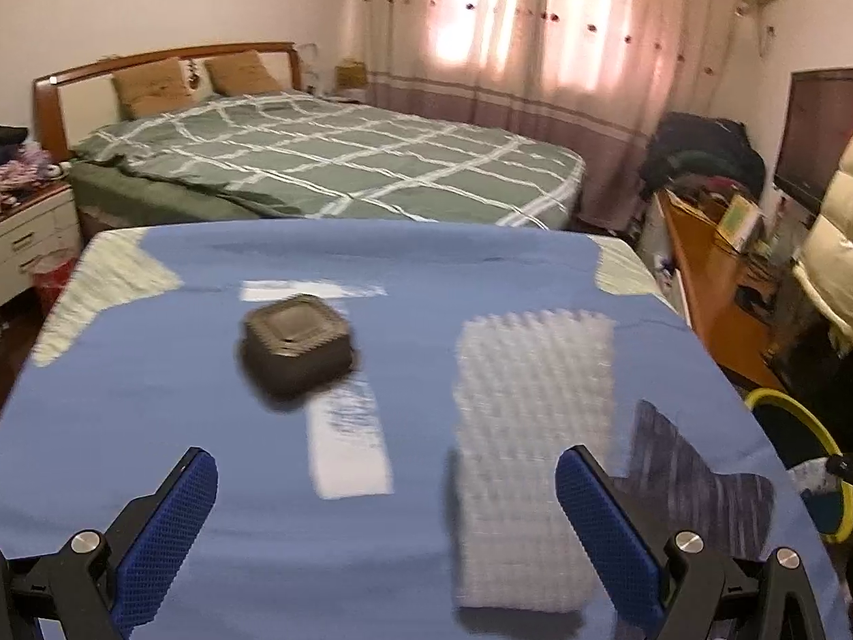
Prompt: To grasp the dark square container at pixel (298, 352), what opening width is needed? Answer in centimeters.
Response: roughly 8 cm

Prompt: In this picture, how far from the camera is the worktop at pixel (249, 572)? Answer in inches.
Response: roughly 7 in

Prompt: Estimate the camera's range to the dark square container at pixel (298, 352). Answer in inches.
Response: roughly 10 in

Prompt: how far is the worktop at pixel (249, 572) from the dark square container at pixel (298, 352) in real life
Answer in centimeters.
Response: roughly 13 cm

